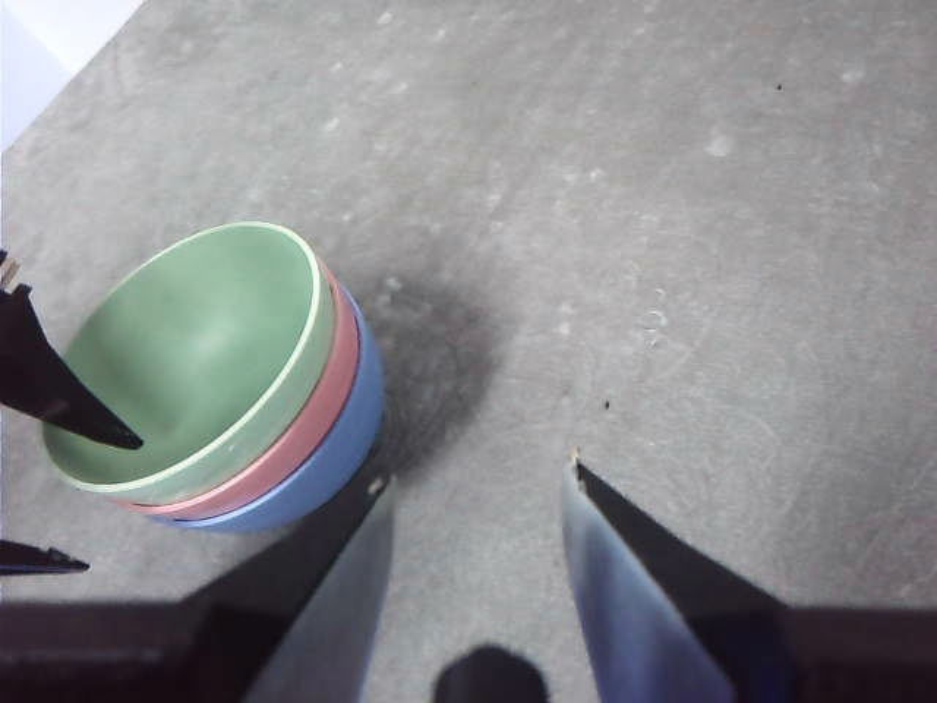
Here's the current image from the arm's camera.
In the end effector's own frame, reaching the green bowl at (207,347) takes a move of 6.2 inches to the left, 2.5 inches down and 9.5 inches forward.
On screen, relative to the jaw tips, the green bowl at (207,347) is higher.
